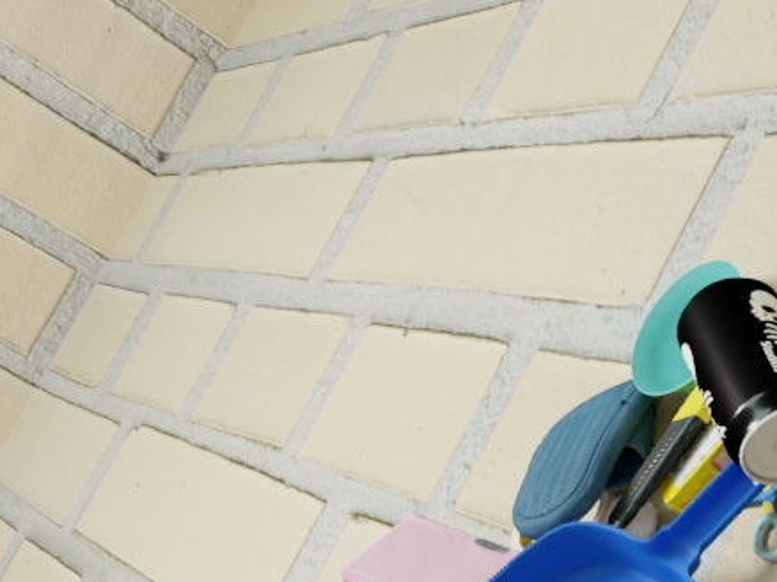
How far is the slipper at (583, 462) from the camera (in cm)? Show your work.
Opposite edges: (511, 514), (655, 405)
Real span across the line of sight: about 14.4 cm
Apparent span = sqrt((655 - 511)^2 + (514 - 405)^2) = 181 px
Focal length: about 1630 px
Distance from the camera = focal length * real span / apparent span = 1630 * 14.4 / 181 = 129.7 cm
